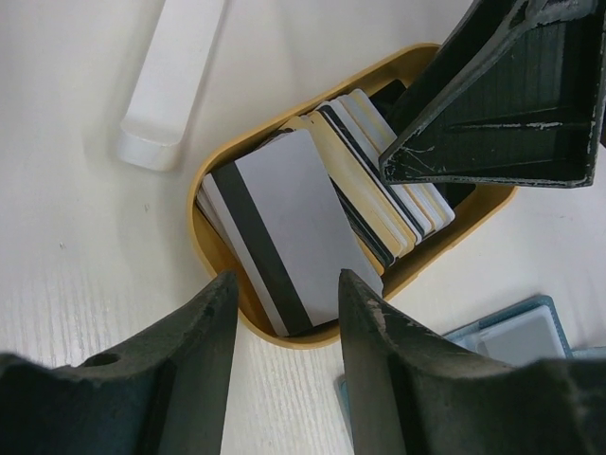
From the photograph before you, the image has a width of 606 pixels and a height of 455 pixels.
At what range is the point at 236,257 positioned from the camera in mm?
180

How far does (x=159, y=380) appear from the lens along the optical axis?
0.196 feet

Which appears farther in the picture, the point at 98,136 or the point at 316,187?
the point at 98,136

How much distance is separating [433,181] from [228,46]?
0.474ft

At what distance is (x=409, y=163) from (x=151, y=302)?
14.0cm

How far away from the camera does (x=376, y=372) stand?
0.262 feet

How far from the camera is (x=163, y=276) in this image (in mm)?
206

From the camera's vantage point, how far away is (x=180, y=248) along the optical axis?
0.693 feet

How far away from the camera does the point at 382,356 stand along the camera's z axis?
0.075 metres

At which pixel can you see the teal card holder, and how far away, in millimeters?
(522, 332), 253 millimeters

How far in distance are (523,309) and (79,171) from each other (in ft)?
0.896

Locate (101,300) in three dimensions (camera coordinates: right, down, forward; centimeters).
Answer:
(-9.8, 3.5, 19.6)

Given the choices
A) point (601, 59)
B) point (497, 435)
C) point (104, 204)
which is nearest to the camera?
point (497, 435)

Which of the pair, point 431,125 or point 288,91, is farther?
point 288,91

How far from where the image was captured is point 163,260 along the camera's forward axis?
207mm

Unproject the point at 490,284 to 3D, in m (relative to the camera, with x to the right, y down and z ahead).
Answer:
(0.120, 0.037, 0.265)

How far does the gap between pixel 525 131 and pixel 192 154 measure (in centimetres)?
15.9

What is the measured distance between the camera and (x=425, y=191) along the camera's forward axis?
20.9 cm
